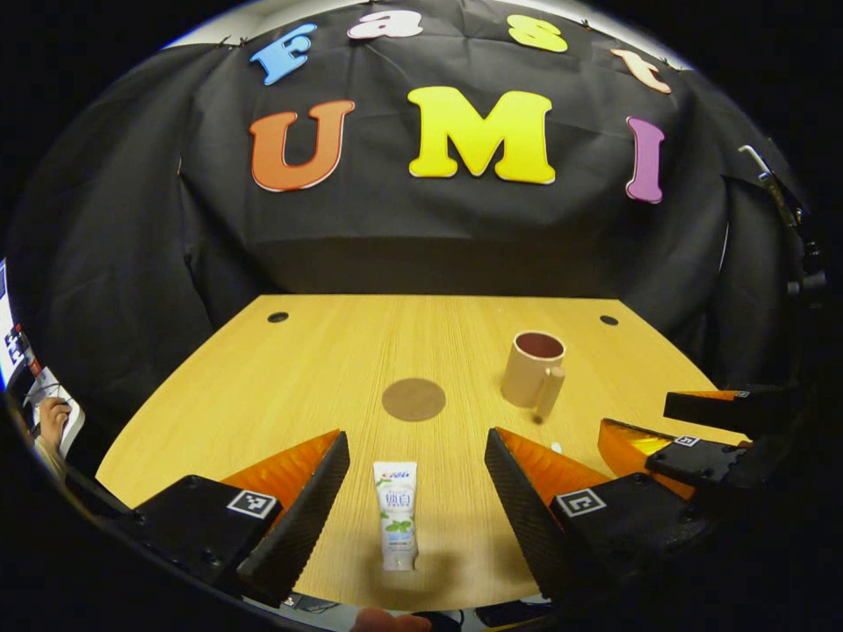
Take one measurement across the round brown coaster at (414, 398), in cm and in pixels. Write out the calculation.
Real size ≈ 8.6 cm
Edges: (381, 399), (445, 399)
Size in the image = 445 - 381 = 64 px
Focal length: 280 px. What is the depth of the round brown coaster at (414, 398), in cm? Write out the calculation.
Depth = focal length × real size / size in the image = 280 × 8.6 / 64 = 37.6 cm
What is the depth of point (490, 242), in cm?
60.8
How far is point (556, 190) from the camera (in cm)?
54.4
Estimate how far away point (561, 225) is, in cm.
57.9
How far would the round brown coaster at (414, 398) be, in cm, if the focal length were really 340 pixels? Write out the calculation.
Depth = focal length × real size / size in the image = 340 × 8.6 / 64 = 45.7 cm
